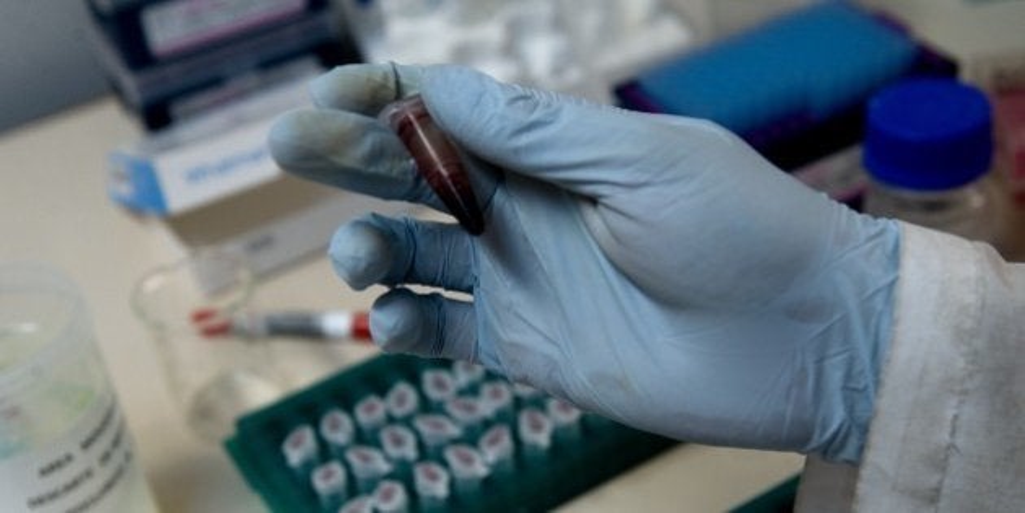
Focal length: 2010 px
<question>For a 2.9 cm opening, is the blood sample tube @ column 435, row 160 narrow enough? (yes/no)</question>
<answer>Yes</answer>
<question>For a 20 cm opening, is the blue latex glove @ column 612, row 261 narrow enough? (yes/no)</question>
<answer>Yes</answer>
<question>What's the end-to-end length of the blood sample tube @ column 435, row 160? Tell me briefly.</question>
<answer>Around 4.2 cm long.</answer>
<question>what is distance of the glass beaker @ column 200, row 354 to the camera
Tell me briefly.</question>
<answer>Close to 73.3 cm.</answer>
